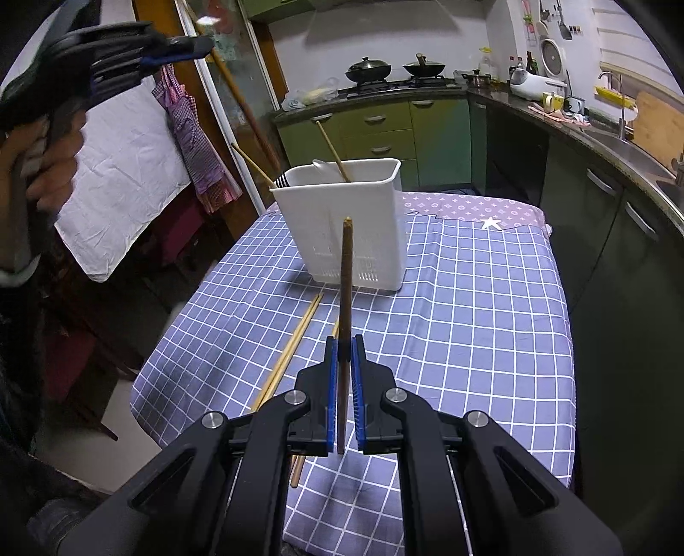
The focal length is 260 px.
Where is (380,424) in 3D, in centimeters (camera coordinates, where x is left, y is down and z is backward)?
(-1.2, 4.3, -7.1)

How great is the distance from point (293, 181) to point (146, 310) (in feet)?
6.162

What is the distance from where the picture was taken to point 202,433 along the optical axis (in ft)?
0.202

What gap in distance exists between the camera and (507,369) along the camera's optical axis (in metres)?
0.228

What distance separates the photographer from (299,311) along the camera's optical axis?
14.14 inches

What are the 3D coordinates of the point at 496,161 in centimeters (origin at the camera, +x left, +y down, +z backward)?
(-85.5, -65.9, -114.6)

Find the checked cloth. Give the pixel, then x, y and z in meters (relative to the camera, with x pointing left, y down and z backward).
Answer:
[470, 308], at (-0.160, 0.032, -0.294)

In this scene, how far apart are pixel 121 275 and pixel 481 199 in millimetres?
1914

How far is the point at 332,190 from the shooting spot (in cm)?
25.1

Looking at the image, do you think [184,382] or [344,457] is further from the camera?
[184,382]

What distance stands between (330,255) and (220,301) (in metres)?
0.220

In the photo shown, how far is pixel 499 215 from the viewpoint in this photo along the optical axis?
402 millimetres

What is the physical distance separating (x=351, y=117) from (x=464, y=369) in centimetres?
165.0

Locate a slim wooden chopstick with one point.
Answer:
(345, 299)

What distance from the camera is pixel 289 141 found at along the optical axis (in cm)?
159.2

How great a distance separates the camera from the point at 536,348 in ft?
0.756

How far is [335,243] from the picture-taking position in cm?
31.1

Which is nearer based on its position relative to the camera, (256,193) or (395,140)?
(256,193)

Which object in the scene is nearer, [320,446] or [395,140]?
[320,446]
